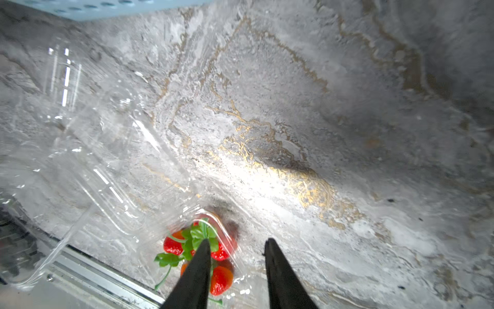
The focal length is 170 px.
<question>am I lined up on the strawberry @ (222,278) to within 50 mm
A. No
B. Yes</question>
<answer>A. No</answer>
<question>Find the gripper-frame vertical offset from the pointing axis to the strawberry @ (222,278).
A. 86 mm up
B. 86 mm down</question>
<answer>B. 86 mm down</answer>
